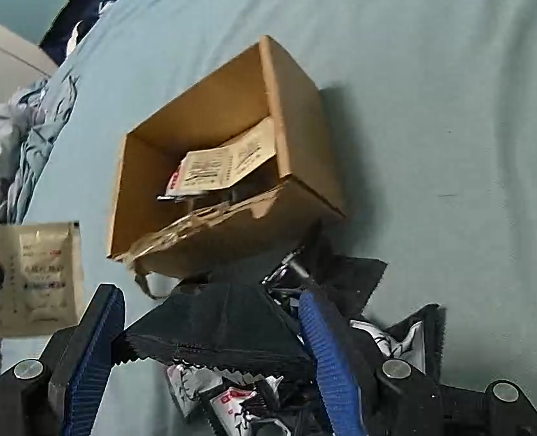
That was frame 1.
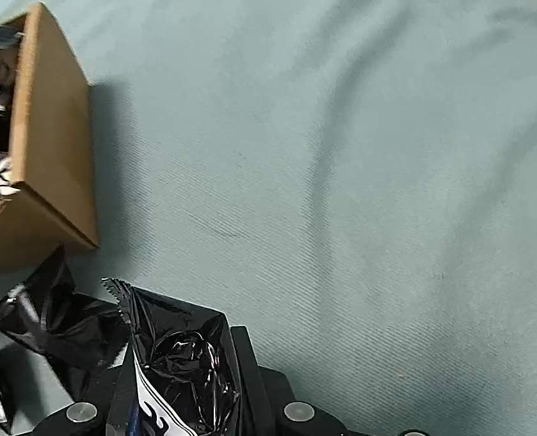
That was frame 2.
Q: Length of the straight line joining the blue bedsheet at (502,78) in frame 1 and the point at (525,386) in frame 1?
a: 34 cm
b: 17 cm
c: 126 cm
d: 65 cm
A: b
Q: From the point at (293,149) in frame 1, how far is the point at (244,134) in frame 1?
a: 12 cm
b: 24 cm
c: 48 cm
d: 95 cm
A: a
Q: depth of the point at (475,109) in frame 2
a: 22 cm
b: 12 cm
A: a
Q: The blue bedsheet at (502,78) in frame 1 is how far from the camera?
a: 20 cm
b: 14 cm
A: a
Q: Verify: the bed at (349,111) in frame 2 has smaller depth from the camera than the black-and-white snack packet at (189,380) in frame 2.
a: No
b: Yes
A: a
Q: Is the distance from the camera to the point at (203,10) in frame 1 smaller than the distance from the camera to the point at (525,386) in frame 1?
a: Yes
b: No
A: b
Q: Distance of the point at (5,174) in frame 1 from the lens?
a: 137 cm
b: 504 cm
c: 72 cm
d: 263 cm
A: c
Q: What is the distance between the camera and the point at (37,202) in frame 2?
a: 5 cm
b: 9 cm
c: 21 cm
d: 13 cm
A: d
